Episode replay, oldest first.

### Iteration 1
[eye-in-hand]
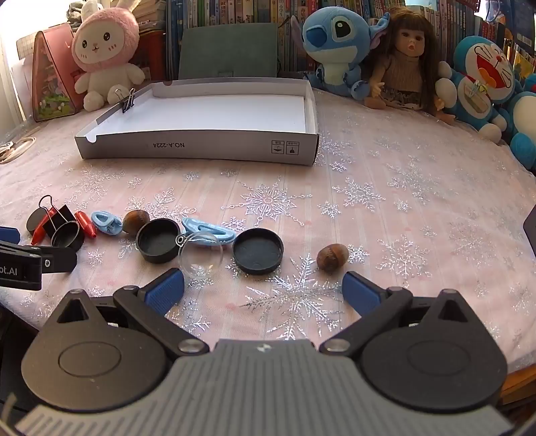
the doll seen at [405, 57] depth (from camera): 361 millimetres

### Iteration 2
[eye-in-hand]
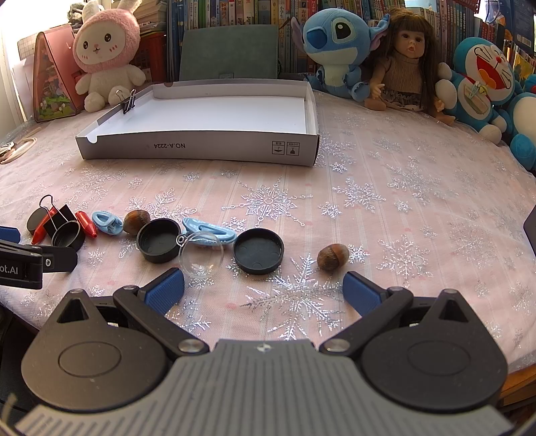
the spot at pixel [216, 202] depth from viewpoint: 205 millimetres

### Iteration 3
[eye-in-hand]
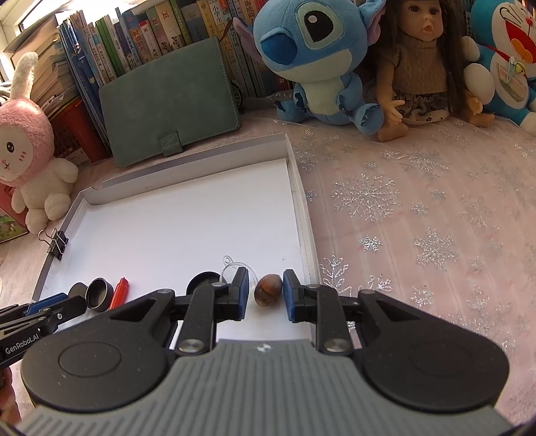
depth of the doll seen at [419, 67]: 236 millimetres
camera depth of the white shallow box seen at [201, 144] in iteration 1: 238 millimetres
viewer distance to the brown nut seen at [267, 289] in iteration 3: 161 millimetres
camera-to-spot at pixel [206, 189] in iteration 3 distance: 264 millimetres
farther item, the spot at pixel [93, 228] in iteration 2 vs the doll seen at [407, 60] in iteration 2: the doll seen at [407, 60] in iteration 2
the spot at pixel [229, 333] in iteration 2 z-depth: 127 millimetres
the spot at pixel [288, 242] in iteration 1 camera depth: 176 millimetres
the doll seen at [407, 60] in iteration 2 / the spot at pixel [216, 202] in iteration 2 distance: 463 millimetres
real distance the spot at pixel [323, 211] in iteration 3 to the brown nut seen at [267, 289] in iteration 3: 91 millimetres
